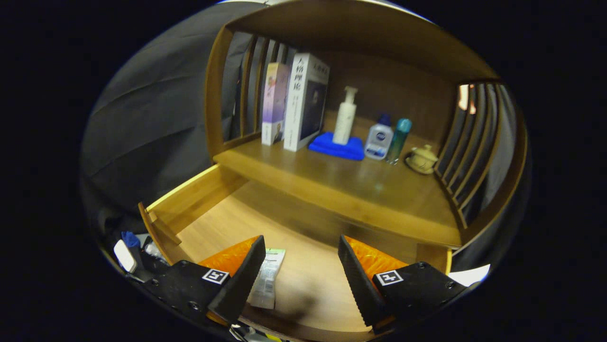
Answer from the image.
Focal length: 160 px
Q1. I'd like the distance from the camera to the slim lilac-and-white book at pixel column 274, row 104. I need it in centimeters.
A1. 31.4

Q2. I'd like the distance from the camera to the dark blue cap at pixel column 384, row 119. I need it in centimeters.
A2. 32.7

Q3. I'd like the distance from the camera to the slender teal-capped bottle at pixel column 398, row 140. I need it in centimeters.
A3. 34.9

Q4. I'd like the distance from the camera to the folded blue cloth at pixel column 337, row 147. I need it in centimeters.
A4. 36.2

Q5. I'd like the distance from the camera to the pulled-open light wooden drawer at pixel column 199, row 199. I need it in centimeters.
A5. 27.4

